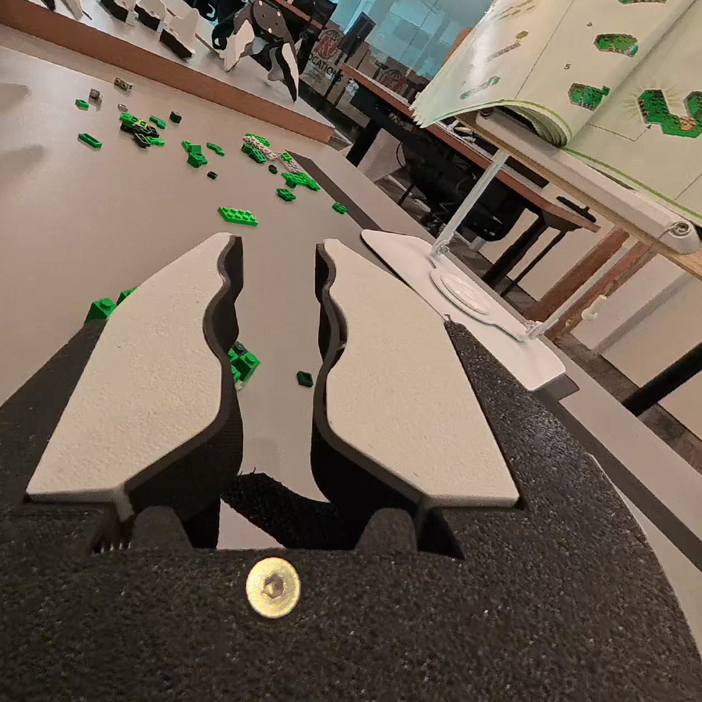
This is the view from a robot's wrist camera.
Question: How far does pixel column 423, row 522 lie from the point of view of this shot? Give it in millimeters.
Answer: about 70 mm

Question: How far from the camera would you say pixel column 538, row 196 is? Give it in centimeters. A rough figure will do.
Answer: about 159 cm

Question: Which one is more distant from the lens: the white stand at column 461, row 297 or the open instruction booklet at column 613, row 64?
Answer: the white stand

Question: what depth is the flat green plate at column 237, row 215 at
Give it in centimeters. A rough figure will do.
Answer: about 34 cm

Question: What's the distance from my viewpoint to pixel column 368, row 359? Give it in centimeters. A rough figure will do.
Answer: about 9 cm

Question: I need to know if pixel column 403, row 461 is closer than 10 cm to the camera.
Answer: yes

